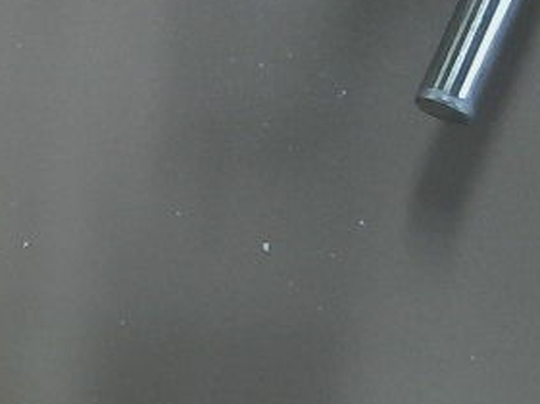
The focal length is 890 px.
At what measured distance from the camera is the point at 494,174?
1.110 ft

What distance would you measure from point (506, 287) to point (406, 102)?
7.6 cm

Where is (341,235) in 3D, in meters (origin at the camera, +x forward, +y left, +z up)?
(0.342, -0.026, -0.012)

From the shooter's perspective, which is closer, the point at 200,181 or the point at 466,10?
the point at 466,10

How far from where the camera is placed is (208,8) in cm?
35.2

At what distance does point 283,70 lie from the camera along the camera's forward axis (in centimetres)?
34.8

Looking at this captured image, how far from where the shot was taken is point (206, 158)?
34.9 centimetres

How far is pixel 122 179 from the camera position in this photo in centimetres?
35.2

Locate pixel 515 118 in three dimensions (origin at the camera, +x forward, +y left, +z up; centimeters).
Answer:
(33.9, -9.0, 3.1)

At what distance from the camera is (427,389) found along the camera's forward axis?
1.105 feet

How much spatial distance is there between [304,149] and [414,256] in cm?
5.7

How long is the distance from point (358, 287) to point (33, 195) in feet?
0.439

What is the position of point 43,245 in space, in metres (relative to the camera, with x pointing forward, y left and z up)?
(0.354, 0.091, -0.018)

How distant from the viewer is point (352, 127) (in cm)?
34.4

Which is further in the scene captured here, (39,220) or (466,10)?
(39,220)

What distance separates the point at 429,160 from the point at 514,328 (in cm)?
6.7

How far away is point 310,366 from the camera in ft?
1.119

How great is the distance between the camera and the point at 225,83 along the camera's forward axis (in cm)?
35.0

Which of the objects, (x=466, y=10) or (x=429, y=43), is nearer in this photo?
(x=466, y=10)

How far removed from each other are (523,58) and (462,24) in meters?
0.061

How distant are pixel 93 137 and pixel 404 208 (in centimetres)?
12.5
